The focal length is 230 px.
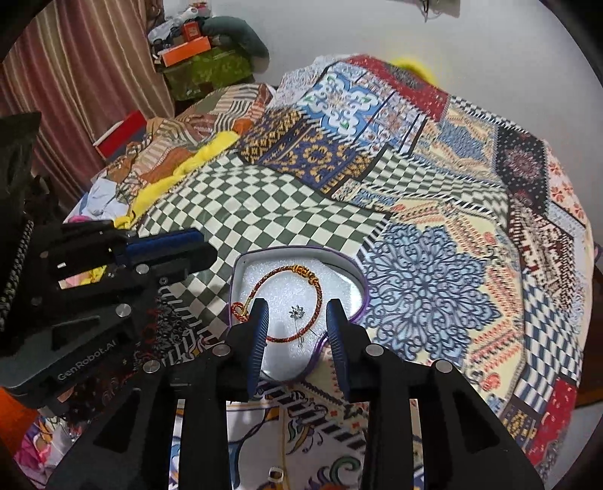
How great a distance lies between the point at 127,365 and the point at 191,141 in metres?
0.775

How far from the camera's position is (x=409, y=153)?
319 millimetres

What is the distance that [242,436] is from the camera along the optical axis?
11.7cm

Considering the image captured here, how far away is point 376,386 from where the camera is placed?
0.202 ft

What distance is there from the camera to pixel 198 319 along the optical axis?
0.632ft

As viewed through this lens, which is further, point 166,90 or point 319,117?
point 166,90

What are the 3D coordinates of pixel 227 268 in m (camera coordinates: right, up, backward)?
(-0.062, -0.018, -0.213)

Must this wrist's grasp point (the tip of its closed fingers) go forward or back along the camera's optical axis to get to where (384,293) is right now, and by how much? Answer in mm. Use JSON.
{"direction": "forward", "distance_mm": 39}

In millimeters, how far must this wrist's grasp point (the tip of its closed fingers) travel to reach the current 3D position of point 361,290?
47

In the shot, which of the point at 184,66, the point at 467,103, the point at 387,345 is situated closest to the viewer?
the point at 387,345

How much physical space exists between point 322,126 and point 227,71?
1.277 meters

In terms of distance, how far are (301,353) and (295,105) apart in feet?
1.159

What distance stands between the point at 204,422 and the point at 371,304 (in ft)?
0.484

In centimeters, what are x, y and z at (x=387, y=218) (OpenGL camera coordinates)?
(9.4, 3.1, -21.9)

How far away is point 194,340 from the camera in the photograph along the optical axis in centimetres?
18.3

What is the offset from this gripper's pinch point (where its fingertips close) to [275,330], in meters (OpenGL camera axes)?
(-0.013, -0.020, -0.026)

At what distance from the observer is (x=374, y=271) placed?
0.585 feet

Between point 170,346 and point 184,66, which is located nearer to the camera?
point 170,346

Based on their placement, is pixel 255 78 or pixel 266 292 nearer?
pixel 266 292

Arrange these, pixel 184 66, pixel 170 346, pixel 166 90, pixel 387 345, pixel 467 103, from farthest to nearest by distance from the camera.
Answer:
pixel 166 90 > pixel 184 66 > pixel 467 103 > pixel 170 346 > pixel 387 345

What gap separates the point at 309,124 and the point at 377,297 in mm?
286

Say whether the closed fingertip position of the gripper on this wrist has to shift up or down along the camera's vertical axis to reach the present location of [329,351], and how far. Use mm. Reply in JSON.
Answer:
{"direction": "down", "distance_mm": 39}

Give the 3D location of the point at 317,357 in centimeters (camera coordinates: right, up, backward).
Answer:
(1.5, -6.8, -13.4)

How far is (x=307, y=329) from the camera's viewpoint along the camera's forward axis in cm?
14.6

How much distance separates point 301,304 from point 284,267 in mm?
32

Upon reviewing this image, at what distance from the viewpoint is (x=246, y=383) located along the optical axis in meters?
0.067

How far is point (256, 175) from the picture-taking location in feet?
0.896
